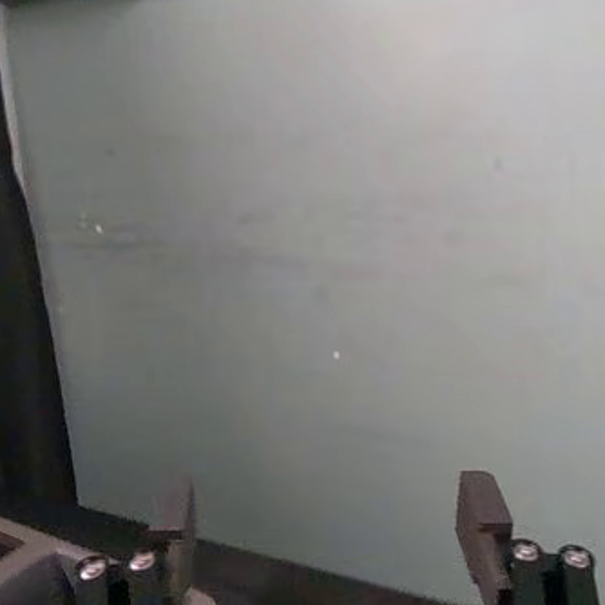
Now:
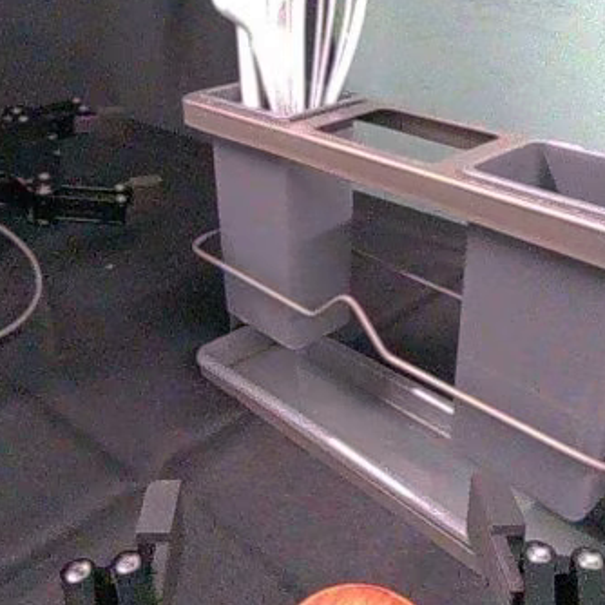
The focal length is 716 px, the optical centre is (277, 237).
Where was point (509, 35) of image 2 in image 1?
[205, 300]
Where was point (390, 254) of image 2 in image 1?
hidden
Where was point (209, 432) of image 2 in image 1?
out of view
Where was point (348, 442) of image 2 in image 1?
out of view
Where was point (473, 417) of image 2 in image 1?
out of view
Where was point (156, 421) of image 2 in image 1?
out of view
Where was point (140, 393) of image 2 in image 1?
out of view
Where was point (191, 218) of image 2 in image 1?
out of view
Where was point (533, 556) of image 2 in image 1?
on the gripper
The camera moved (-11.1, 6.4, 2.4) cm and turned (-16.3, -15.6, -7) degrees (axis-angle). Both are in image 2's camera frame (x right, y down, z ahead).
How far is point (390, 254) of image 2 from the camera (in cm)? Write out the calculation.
Same point in image 1: hidden, so can't triangulate
Estimated depth ≈ 55.4 cm
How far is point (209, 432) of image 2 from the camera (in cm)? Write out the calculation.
Same point in image 1: out of view, so can't triangulate
Estimated depth ≈ 36.4 cm
